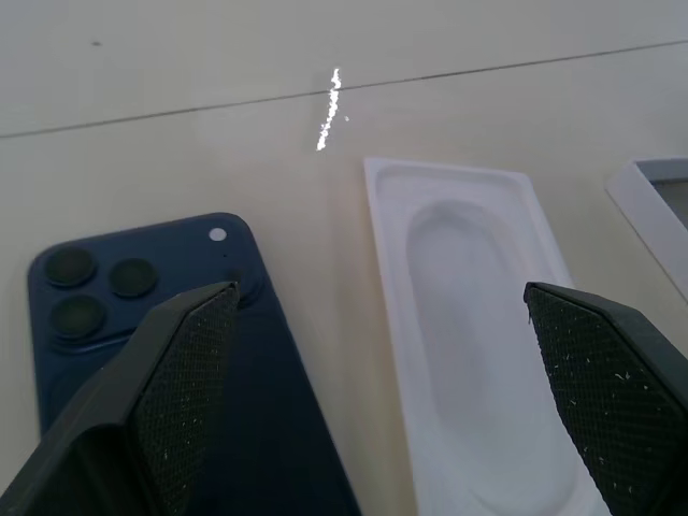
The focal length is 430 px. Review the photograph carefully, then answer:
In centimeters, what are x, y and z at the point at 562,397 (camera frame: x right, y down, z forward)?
(4.4, 2.8, 8.5)

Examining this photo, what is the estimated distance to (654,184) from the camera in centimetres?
25.5

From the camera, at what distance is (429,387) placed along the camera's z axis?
6.28 inches

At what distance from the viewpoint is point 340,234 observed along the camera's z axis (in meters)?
0.198

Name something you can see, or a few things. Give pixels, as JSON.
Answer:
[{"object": "phone", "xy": [274, 409]}]

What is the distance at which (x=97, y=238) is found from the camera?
0.159 m

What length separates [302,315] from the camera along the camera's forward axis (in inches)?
6.77

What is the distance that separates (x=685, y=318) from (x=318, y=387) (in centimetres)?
19.2

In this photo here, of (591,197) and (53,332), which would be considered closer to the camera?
(53,332)

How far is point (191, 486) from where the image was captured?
73mm

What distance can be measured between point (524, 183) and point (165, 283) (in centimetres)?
19.9

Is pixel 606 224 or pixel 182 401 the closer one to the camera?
pixel 182 401

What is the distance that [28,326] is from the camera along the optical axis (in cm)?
15.6

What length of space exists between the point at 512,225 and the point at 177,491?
0.665 ft

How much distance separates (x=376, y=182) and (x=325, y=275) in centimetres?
6.2

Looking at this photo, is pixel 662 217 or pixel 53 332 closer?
pixel 53 332

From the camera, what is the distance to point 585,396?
0.255 ft

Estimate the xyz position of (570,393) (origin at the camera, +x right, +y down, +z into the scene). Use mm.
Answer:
(44, 26, 83)
